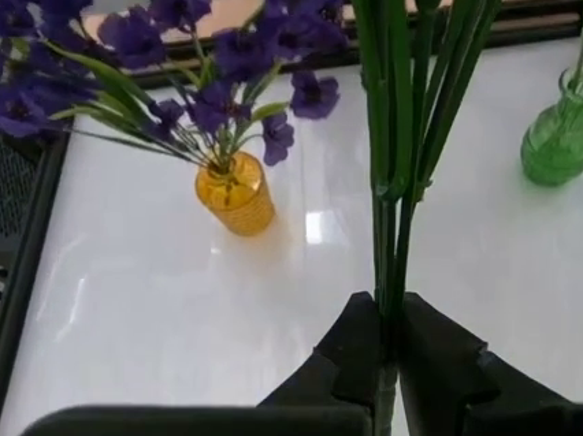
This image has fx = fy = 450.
Q: Let's figure out how wide the amber vase is. In cm, please. A rough figure will do. Digits only.
A: 7
Q: Please tell me the depth of the amber vase as seen from the camera. In cm, please. A rough figure will do. Digits only.
A: 45
Q: How far is the purple sprig at x=386, y=200 located from the amber vase at x=233, y=196 (cm)? A rough figure will do. Digits only.
A: 36
